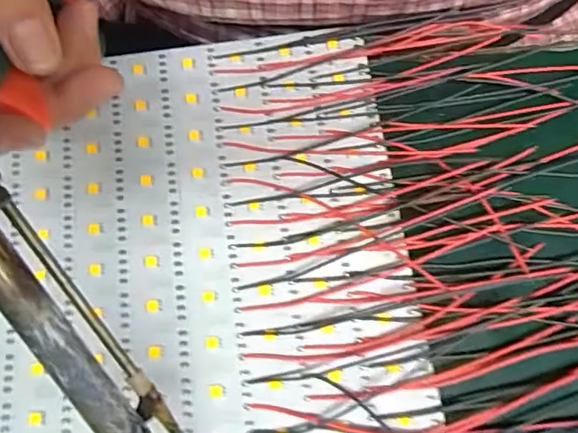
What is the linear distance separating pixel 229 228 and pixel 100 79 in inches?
3.14

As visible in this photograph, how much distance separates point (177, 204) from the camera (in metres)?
0.237

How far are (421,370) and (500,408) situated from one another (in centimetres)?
3.3

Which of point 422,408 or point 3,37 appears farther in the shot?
point 422,408

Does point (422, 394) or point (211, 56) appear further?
point (211, 56)

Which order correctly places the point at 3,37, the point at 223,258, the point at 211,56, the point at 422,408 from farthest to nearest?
1. the point at 211,56
2. the point at 223,258
3. the point at 422,408
4. the point at 3,37

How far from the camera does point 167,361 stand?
8.39 inches

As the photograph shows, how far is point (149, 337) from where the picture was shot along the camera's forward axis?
0.216 m

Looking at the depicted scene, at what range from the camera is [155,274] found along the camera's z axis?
0.226m

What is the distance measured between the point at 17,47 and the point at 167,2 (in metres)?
0.081

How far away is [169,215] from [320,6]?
11.1 centimetres

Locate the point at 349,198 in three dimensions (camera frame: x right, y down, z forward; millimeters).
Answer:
(27, -8, 236)

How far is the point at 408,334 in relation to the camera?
0.214 meters

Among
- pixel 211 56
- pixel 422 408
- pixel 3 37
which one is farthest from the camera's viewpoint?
pixel 211 56

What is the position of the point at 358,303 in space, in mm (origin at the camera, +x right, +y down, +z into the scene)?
(29, 37, 221)

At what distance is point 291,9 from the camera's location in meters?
0.228

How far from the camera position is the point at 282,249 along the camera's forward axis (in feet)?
0.752

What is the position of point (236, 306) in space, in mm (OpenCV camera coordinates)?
(-22, 39, 221)

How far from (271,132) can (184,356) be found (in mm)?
109

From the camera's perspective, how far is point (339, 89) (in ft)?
0.835

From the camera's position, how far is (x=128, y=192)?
0.787 feet
